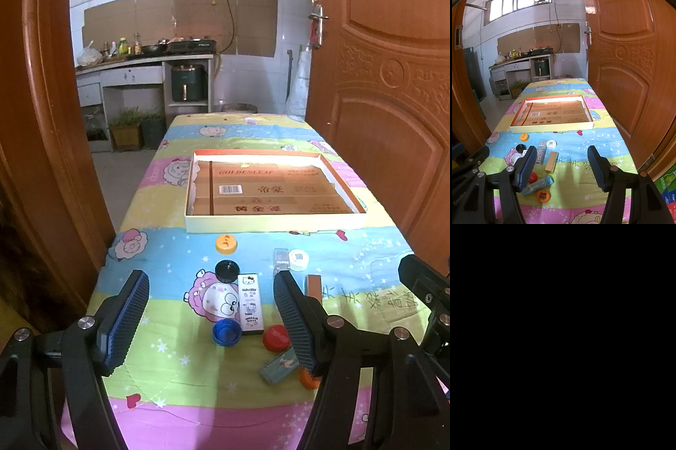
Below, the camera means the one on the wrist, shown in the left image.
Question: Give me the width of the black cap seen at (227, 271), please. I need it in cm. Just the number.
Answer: 3.2

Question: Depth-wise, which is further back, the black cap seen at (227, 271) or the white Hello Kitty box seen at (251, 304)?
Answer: black cap

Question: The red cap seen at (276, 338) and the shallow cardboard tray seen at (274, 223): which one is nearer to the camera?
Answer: red cap

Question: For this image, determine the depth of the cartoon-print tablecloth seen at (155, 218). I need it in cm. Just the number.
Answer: 38.5

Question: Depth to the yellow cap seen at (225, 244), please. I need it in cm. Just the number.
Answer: 32.6

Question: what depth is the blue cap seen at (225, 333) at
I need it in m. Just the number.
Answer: 0.229

